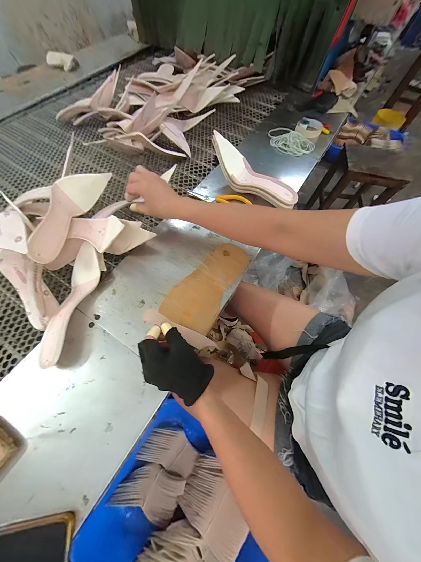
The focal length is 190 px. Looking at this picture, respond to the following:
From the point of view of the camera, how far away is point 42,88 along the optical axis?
71.2 centimetres

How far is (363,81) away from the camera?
2.476 feet

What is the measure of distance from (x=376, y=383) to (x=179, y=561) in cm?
93.2

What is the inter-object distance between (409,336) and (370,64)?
1118 millimetres

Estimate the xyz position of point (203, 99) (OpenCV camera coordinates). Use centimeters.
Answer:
(-2.5, -61.9, 64.2)

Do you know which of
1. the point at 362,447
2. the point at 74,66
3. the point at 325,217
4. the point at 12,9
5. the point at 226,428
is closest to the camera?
the point at 362,447

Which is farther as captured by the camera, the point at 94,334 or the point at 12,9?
the point at 12,9

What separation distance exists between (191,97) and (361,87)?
2.245 feet

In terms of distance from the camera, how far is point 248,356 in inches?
28.75

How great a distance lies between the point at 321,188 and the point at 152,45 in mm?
1327

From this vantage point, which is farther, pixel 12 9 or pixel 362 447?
pixel 12 9

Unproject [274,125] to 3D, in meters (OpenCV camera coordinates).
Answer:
(0.220, -0.529, 0.640)

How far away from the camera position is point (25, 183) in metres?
0.53

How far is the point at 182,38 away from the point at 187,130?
14.81 inches

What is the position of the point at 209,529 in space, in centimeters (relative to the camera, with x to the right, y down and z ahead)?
(-0.5, 84.3, 63.7)

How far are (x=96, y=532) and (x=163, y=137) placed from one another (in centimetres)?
131.9

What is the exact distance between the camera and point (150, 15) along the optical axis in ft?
2.56

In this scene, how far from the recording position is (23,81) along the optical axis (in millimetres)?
715

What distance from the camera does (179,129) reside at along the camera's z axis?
59.8 cm

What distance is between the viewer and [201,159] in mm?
580

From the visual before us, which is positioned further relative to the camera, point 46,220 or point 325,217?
point 46,220

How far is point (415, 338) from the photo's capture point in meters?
0.18

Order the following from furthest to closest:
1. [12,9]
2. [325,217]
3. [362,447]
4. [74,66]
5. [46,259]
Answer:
1. [12,9]
2. [74,66]
3. [46,259]
4. [325,217]
5. [362,447]
